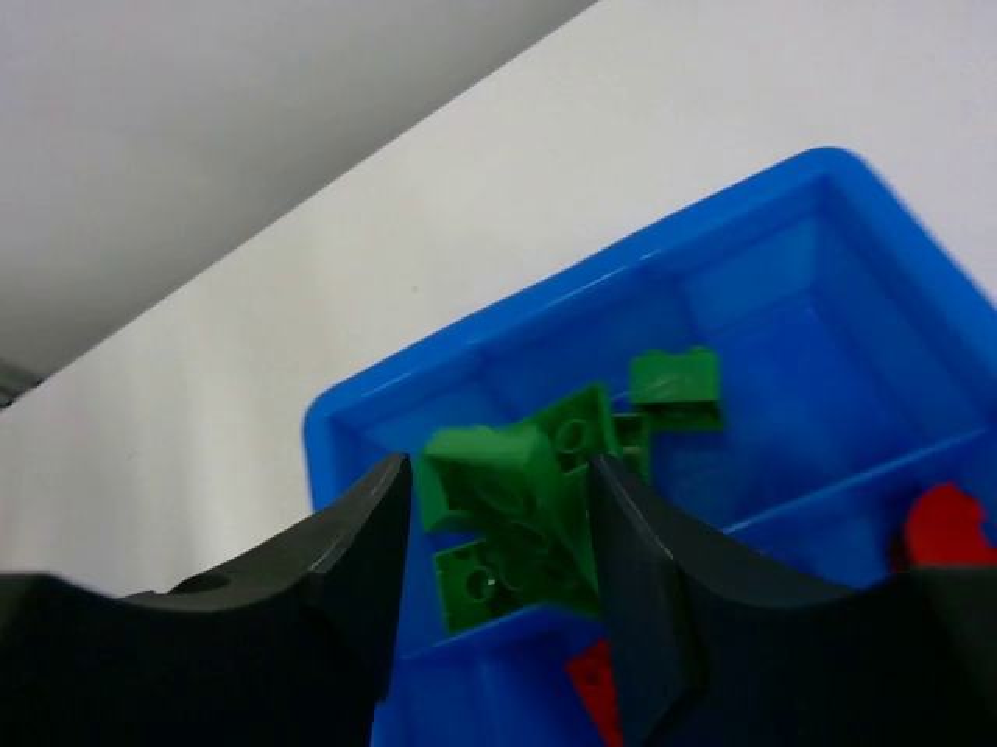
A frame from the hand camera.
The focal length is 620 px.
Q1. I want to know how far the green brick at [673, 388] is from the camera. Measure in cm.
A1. 22.7 cm.

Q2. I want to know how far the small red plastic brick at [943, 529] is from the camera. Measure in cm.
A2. 17.7 cm.

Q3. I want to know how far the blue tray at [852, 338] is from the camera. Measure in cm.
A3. 22.3 cm.

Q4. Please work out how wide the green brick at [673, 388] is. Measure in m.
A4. 0.031 m.

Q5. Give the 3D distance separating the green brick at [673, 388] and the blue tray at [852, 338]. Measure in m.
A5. 0.068 m.

